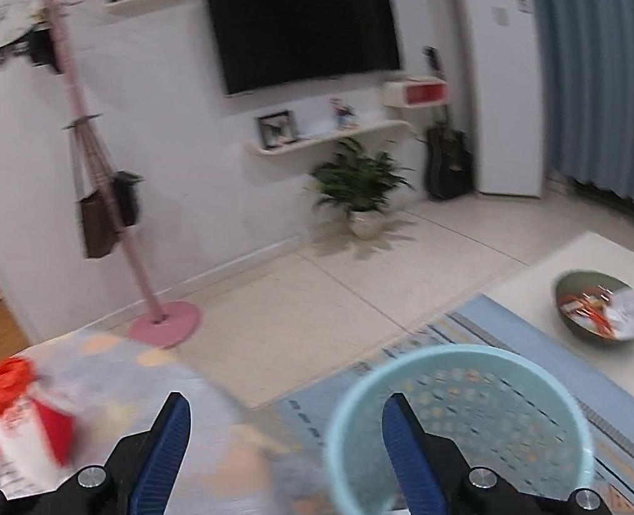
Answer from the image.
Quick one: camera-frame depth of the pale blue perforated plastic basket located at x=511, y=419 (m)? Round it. 0.4
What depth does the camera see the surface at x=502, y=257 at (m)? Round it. 1.8
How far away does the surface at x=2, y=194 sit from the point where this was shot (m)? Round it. 1.3
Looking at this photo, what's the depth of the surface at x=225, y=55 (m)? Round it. 1.5
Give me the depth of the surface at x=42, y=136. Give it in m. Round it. 1.3
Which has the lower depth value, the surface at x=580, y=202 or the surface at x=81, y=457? surface at x=81, y=457
